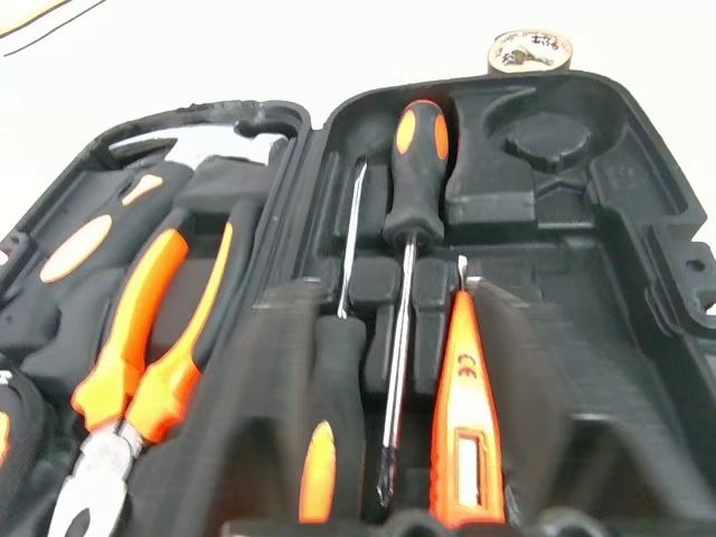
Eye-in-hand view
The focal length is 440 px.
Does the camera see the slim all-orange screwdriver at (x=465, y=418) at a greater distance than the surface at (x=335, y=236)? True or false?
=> False.
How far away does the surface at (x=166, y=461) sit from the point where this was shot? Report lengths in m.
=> 0.126 meters.
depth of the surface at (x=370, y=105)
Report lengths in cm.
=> 22.3 centimeters.
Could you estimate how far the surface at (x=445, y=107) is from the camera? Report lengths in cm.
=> 21.9 centimeters.
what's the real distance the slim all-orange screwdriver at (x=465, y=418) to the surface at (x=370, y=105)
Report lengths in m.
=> 0.164 meters.
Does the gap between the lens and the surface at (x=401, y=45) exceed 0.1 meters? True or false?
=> True.
